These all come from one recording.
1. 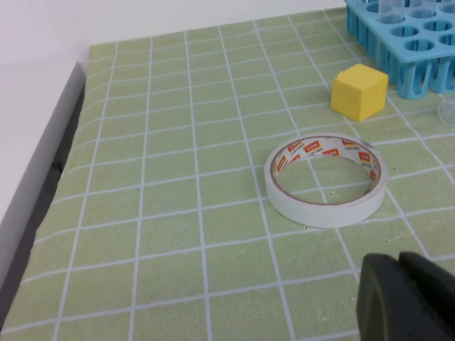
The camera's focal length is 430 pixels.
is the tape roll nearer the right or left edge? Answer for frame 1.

Right

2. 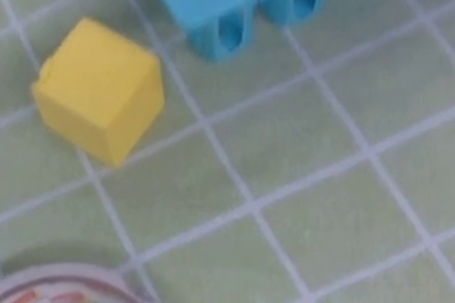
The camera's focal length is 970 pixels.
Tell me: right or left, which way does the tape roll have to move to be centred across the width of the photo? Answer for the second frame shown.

Right

